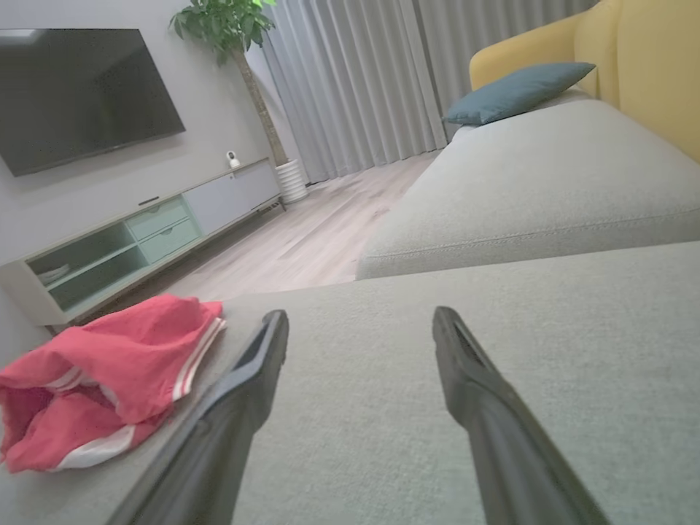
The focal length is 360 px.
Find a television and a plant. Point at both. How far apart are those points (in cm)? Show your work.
Television: at (61, 86), depth ≈ 203.6 cm
Plant: at (227, 22), depth ≈ 285.7 cm
Offset across the image ≈ 119.1 cm
Depth offset = 285.7 - 203.6 = 82.1 cm
Straight-line distance = √(offset across the image² + depth offset²) = √(119.1² + 82.1²) = 144.7 cm
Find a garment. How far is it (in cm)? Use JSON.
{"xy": [87, 392], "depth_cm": 33.1}
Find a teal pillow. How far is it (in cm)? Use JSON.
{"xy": [515, 93], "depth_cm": 138.4}
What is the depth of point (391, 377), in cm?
25.8
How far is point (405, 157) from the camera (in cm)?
370.0
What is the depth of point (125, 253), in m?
2.12
